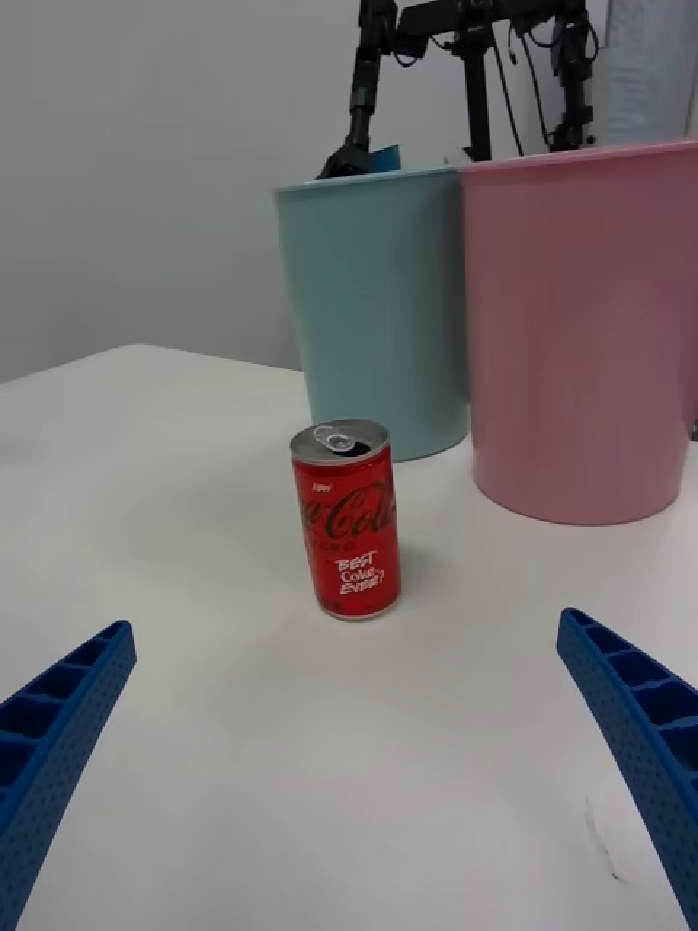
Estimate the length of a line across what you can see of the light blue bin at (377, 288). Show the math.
Real size ≈ 21.7 cm
Edge pixels: (366, 176), (396, 458)
Size in pixels = √((396 - 366)² + (458 - 176)²) = 284 px
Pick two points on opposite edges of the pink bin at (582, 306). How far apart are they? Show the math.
Real size ≈ 22.0 cm
Edge pixels: (579, 153), (595, 522)
Size in pixels = √((595 - 579)² + (522 - 153)²) = 369 px
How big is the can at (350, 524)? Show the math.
Real size ≈ 11.2 cm
Edge pixels: (336, 420), (364, 619)
Size in pixels = √((364 - 336)² + (619 - 420)²) = 201 px
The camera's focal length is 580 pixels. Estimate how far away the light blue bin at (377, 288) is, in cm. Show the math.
Depth = focal length × real size / size in pixels = 580 × 21.7 / 284 = 44.3 cm
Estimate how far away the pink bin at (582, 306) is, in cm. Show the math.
Depth = focal length × real size / size in pixels = 580 × 22.0 / 369 = 34.6 cm
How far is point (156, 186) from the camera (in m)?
1.51
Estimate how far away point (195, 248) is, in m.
1.64
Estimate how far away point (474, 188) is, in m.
0.33
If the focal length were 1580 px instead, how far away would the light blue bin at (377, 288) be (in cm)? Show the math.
Depth = focal length × real size / size in pixels = 1580 × 21.7 / 284 = 120.7 cm
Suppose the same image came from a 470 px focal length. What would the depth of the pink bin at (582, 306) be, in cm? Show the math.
Depth = focal length × real size / size in pixels = 470 × 22.0 / 369 = 28.0 cm
